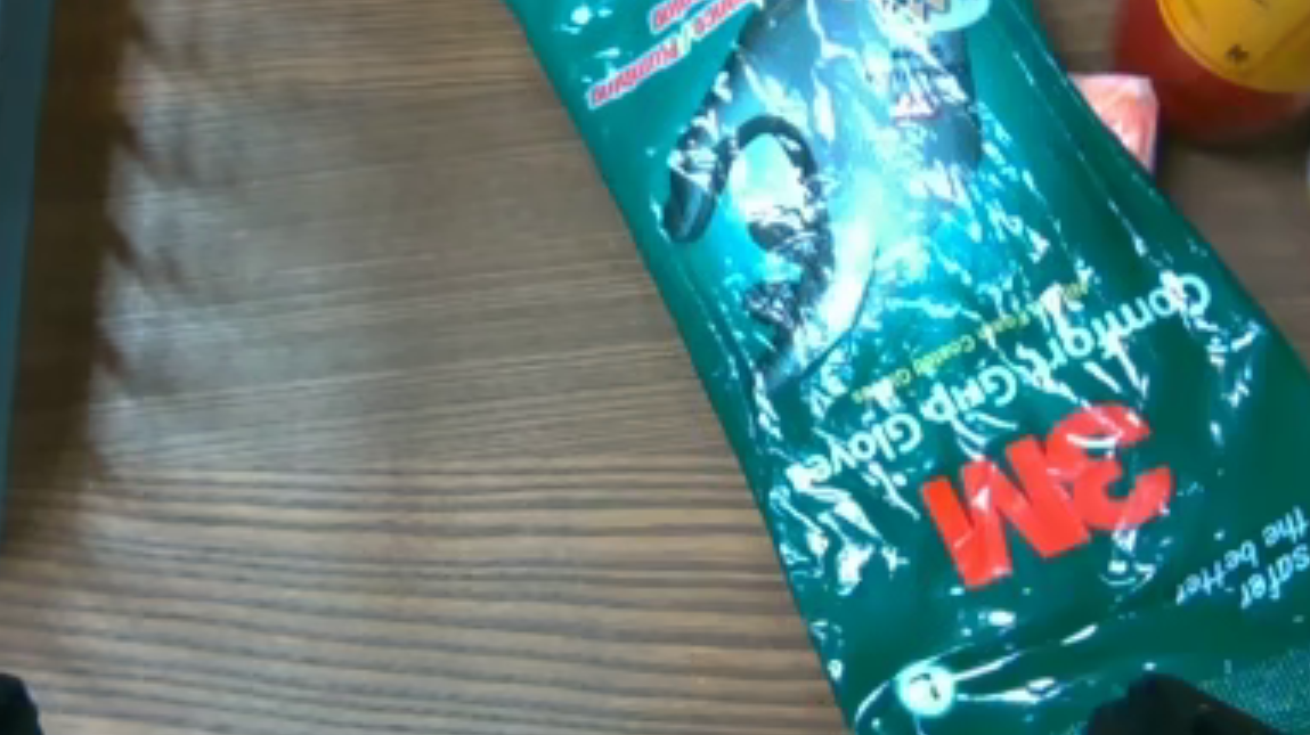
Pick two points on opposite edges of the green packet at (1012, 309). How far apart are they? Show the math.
Actual size ≈ 12.6 cm
Edge pixels: (749, 482), (1167, 209)
Size in the image = √((1167 − 749)² + (482 − 209)²) = 499 px
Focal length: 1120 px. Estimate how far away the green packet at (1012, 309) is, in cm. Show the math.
Distance = focal length × actual size ÷ size in the image = 1120 × 12.6 ÷ 499 = 28.3 cm
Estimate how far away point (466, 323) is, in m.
0.344
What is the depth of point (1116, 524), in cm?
26.8
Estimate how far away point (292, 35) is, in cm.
36.8
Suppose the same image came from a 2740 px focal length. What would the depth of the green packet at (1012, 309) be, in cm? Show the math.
Distance = focal length × actual size ÷ size in the image = 2740 × 12.6 ÷ 499 = 69.2 cm
